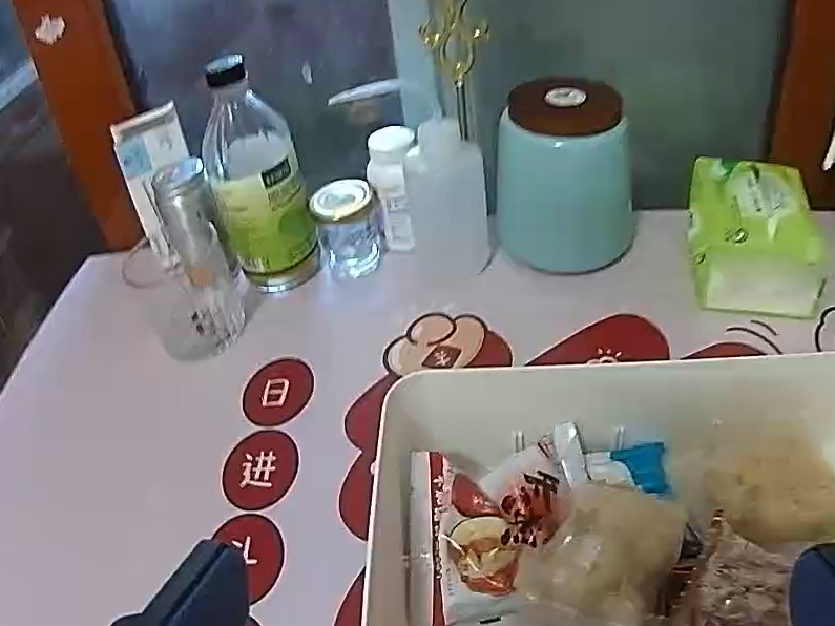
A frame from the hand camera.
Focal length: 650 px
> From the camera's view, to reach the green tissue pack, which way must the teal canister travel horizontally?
Right
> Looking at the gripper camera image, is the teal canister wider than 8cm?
Yes
